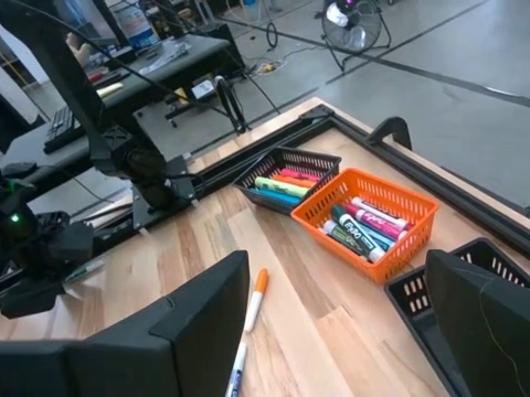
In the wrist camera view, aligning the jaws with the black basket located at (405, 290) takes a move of 4 inches right and 6 inches down.
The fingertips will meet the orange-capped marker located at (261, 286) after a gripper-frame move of 3 inches left, 8 inches down and 11 inches forward.
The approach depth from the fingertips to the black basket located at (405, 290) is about 8 inches.
